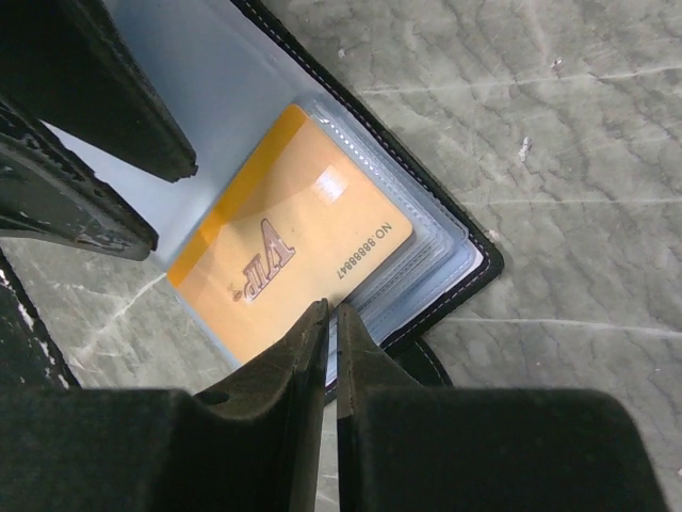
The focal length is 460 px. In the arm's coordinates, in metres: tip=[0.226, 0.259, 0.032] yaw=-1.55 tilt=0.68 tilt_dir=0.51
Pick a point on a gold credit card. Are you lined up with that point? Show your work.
Gold credit card: pixel (294, 257)
Where the gripper would land if it went straight down: (355, 289)
Gap right in the image ≈ -0.014 m
Gap up in the image ≈ 0.016 m
Image right, in the arm's axes = (cos(yaw), sin(yaw)) = (cos(-1.55), sin(-1.55)) = (0.021, -1.000)
Image up, in the arm's axes = (-sin(yaw), cos(yaw)) = (1.000, 0.021)
Move = gap right * image right + gap up * image up = -0.014 * (0.021, -1.000) + 0.016 * (1.000, 0.021) = (0.016, 0.014) m
Target = tip + move = (0.226, 0.259) + (0.016, 0.014) = (0.242, 0.273) m
Distance to move = sqrt(0.016^2 + 0.014^2) = 0.021 m
Lined up (within 0.02 m)? 0.021 >= 0.02, so no
